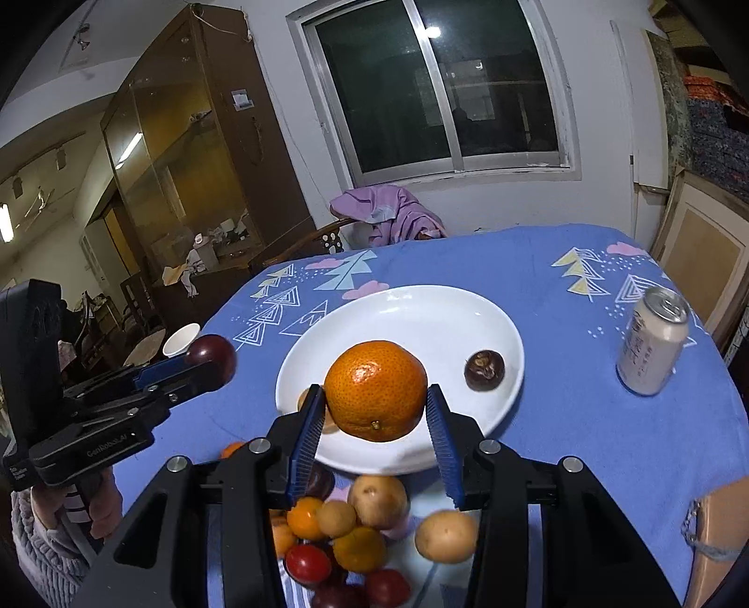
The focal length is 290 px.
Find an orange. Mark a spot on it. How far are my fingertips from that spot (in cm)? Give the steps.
Where the fingertips would meet: pixel (379, 398), depth ≈ 12.9 cm
Orange: pixel (376, 390), depth ≈ 11.0 cm
Ahead = object depth − fingertip depth = 11.0 − 12.9 = -1.9 cm
Right of the fingertips ≈ -0.1 cm
Down from the fingertips ≈ -0.9 cm
Straight-line distance = √(ahead² + right² + down²) = √((-1.9)² + (-0.1)² + (-0.9)²) = 2.1 cm
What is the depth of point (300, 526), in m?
0.168
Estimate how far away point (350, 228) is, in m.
1.476
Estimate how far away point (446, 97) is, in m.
1.010
